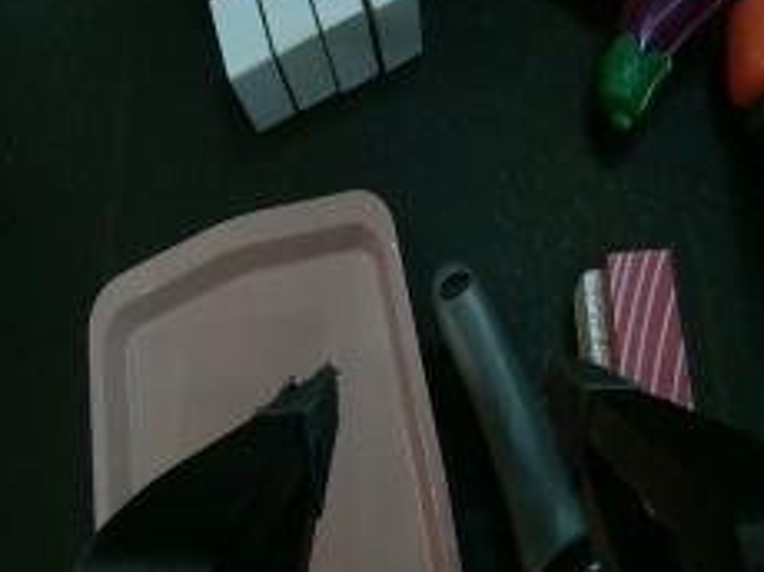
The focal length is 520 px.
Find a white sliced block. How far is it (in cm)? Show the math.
Position in the image: (293, 28)
Edges: (273, 40), (317, 26)
Apparent span = √((317 − 273)² + (40 − 26)²) = 46 px
Real span ≈ 2.1 cm
Depth = focal length × real span ÷ apparent span = 520 × 2.1 ÷ 46 = 23.7 cm
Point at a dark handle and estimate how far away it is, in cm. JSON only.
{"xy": [493, 397], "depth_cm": 19.7}
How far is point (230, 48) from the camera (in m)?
0.24
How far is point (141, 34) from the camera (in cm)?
28.9
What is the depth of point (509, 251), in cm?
24.7
